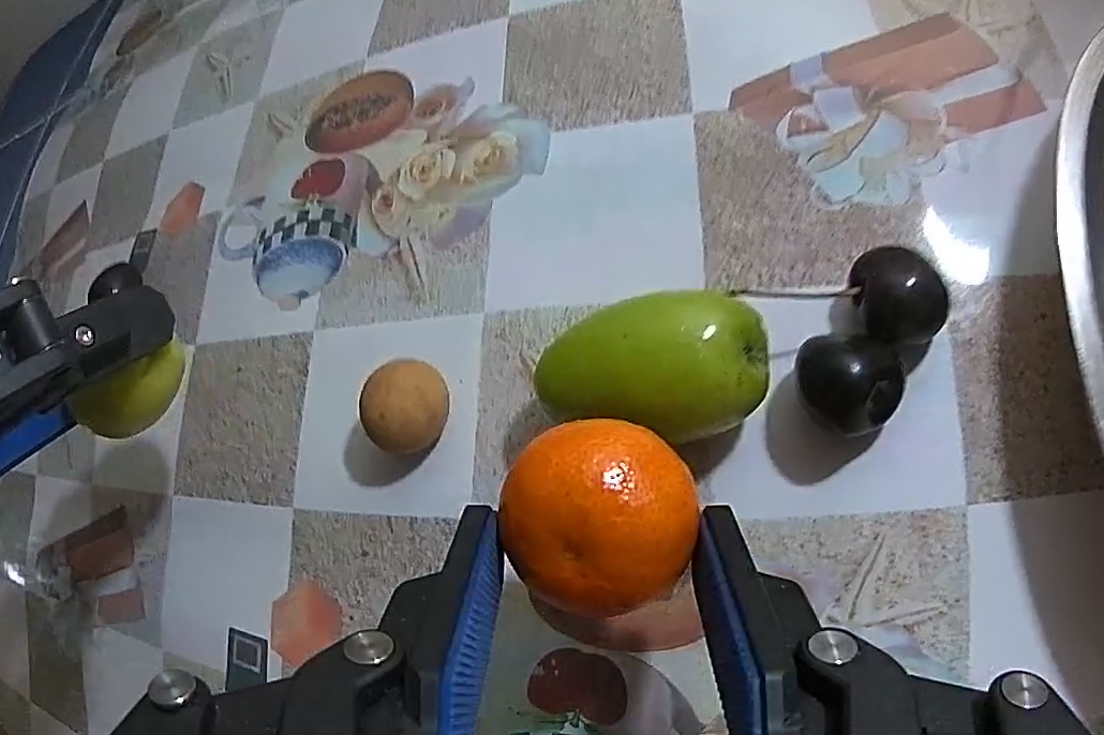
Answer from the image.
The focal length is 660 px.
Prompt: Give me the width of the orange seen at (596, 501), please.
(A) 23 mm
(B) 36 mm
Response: B

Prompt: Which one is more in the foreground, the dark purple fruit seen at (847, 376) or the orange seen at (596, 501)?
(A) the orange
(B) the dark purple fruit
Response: A

